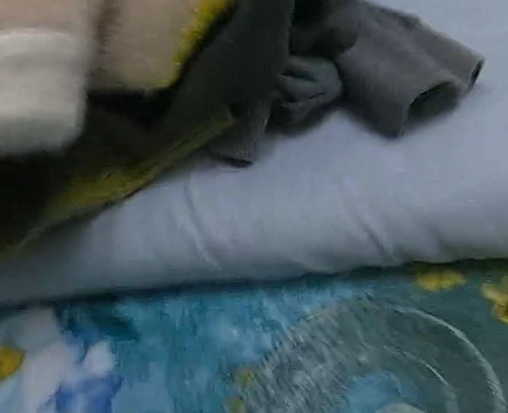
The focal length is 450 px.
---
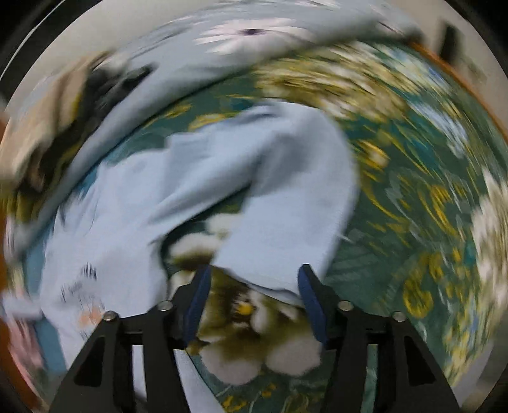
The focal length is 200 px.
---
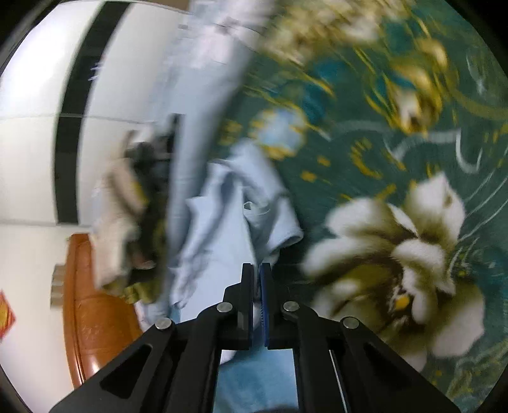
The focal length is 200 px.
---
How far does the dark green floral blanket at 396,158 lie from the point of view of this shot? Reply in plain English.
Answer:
The dark green floral blanket at 396,158 sits 109 mm from the camera.
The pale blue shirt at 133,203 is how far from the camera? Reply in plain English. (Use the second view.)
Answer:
The distance between the lens and the pale blue shirt at 133,203 is 211 mm.
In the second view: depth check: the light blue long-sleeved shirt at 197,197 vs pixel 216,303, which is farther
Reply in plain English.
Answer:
Comparing how far the light blue long-sleeved shirt at 197,197 and pixel 216,303 are from the camera, the farther is the light blue long-sleeved shirt at 197,197.
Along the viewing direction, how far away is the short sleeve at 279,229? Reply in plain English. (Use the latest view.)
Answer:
The camera sees the short sleeve at 279,229 at a depth of 172 mm.
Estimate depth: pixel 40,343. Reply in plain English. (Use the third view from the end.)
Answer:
The estimated depth of pixel 40,343 from the camera is 214 mm.
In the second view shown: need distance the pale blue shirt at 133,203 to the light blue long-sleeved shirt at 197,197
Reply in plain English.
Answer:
In the real scene, the pale blue shirt at 133,203 and the light blue long-sleeved shirt at 197,197 are separated by 96 mm, point to point.
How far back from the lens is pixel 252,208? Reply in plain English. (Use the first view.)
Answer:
Looking through the camera, pixel 252,208 is about 209 mm away.
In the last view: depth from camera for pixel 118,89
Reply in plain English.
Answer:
By my estimate, pixel 118,89 is 809 mm from the camera.
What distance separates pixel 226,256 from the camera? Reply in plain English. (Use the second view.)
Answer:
The scene depth at pixel 226,256 is 166 mm.
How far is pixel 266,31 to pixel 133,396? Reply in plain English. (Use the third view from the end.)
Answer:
Straight-line distance, pixel 266,31 to pixel 133,396: 178 mm.
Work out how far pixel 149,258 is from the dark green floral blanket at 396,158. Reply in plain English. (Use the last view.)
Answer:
The dark green floral blanket at 396,158 lies at a distance from pixel 149,258 of about 433 mm.
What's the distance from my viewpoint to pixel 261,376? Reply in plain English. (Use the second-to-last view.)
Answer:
The range from the camera to pixel 261,376 is 131 mm.
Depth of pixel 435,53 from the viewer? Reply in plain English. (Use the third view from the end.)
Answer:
From where the picture was taken, pixel 435,53 is about 231 mm away.
